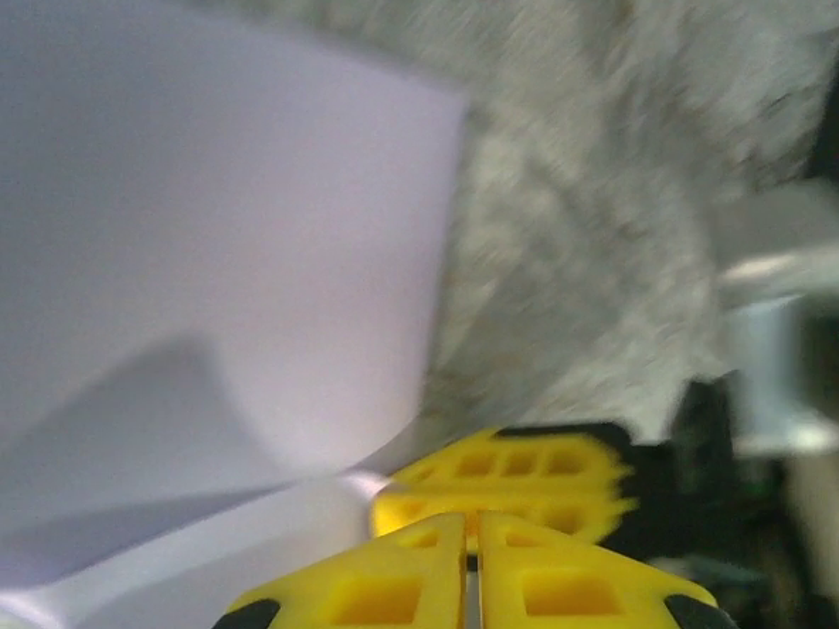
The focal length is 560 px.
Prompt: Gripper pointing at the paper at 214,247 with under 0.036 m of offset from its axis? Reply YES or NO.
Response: NO

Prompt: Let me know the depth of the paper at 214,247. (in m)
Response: 0.110

